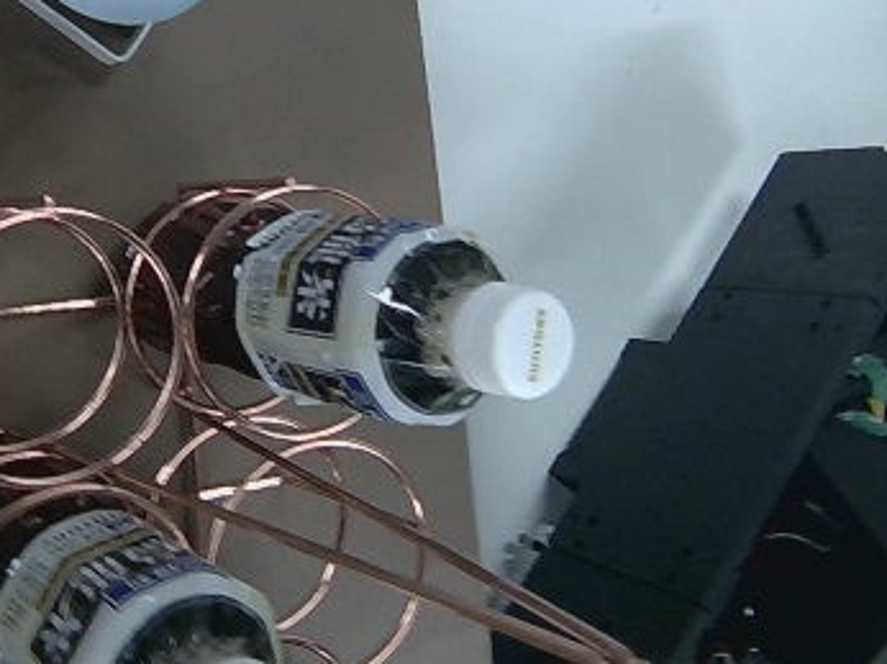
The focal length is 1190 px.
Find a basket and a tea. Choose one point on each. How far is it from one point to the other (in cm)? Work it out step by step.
Basket: at (183, 457), depth ~ 48.0 cm
Tea: at (355, 319), depth ~ 33.5 cm
Gap in the image plane ~ 9.2 cm
Depth gap = 48.0 - 33.5 = 14.5 cm
Distance = sqrt(gap in the image plane**2 + depth gap**2) = sqrt(9.2**2 + 14.5**2) = 17.2 cm
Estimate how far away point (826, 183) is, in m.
0.698
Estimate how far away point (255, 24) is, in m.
0.519
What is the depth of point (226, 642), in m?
0.308
